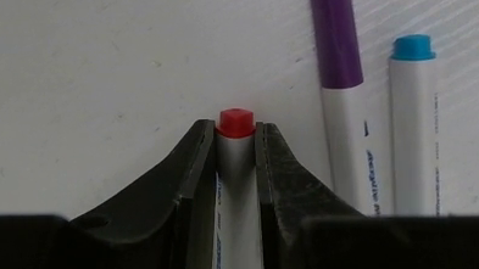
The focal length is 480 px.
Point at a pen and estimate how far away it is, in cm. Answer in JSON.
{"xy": [413, 61], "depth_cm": 13.8}
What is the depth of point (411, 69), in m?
0.139
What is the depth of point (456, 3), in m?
0.142
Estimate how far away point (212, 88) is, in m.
0.151
